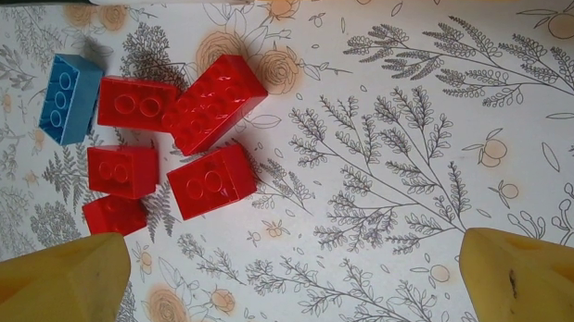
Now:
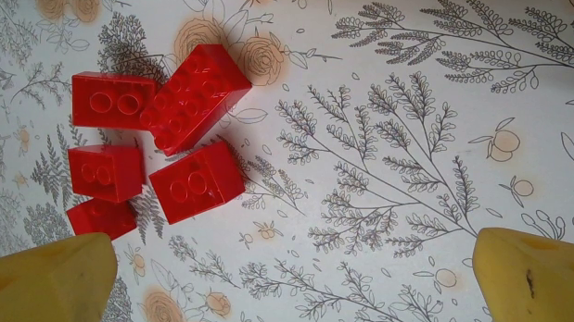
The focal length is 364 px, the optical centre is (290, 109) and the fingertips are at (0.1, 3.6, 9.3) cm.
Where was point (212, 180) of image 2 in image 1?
[228, 179]
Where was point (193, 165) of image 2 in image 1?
[208, 165]
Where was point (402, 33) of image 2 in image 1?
[406, 52]
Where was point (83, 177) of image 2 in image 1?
[101, 174]
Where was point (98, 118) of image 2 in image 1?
[121, 119]
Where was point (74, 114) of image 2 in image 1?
[99, 114]
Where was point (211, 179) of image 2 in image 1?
[227, 178]
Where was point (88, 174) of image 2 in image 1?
[105, 172]
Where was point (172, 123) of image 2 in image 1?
[193, 125]
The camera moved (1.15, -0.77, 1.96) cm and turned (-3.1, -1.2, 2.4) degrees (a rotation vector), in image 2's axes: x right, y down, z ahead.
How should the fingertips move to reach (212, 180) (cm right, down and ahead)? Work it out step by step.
Same point in image 1: (228, 179)
Lens distortion: small
Corrected for the turn = (228, 179) rotated by (3.1, 1.2, -2.4) degrees = (239, 161)
Parallax in x = 239 - 212 = 27 px
Pixels from centre = 239 - 290 = -51 px
Depth = (focal length · move right - pixels from centre · move ahead) / parallax = (364 · 1.15 - (-51) · 1.96) / 27 = (418.6 - (-99.96)) / 27 = 518.56 / 27 = 19.2 cm
Right of the camera = (x - centre x) · depth / focal length = (212 - 290) · 19.2 / 364 = -4.1 cm
Down from the camera = (y - centre y) · depth / focal length = (180 - 109) · 19.2 / 364 = 3.7 cm
Offset = (right, down, depth) - fingertips = (-4.1, 3.7, 19.2) - (0.1, 3.6, 9.3) = (-4.2, 0.1, 9.9) cm
Would closing now pinch that exact spot? no
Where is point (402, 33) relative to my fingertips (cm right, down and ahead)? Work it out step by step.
Same point in image 1: (406, 52)
Lens distortion: small
Corrected for the turn = (406, 52) rotated by (3.1, 1.2, -2.4) degrees = (413, 26)
Parallax in x = 413 - 402 = 11 px
Pixels from centre = 413 - 290 = 123 px
Depth = (focal length · move right - pixels from centre · move ahead) / parallax = (364 · 1.15 - 123 · 1.96) / 11 = (418.6 - 241.08) / 11 = 177.52 / 11 = 16.1 cm
Right of the camera = (x - centre x) · depth / focal length = (402 - 290) · 16.1 / 364 = 5.0 cm
Down from the camera = (y - centre y) · depth / focal length = (33 - 109) · 16.1 / 364 = -3.4 cm
Offset = (right, down, depth) - fingertips = (5.0, -3.4, 16.1) - (0.1, 3.6, 9.3) = (4.9, -7.0, 6.8) cm
Would closing now pinch that exact spot? no
